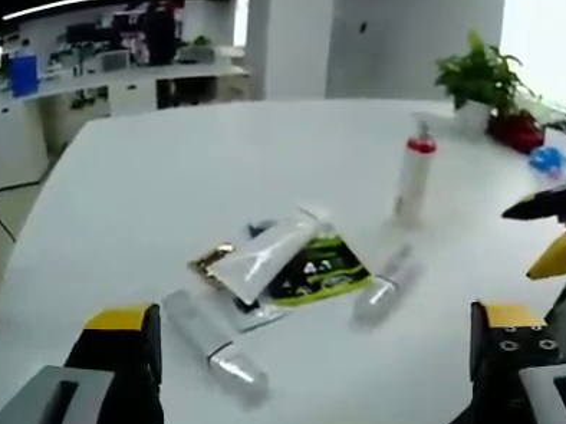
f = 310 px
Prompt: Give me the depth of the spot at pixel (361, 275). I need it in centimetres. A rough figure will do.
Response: About 35 cm

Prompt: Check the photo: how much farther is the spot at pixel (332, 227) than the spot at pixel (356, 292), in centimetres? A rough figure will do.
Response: About 10 cm

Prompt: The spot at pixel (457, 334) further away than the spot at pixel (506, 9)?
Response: No

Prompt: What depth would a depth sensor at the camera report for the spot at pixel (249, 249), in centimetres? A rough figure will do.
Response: About 33 cm

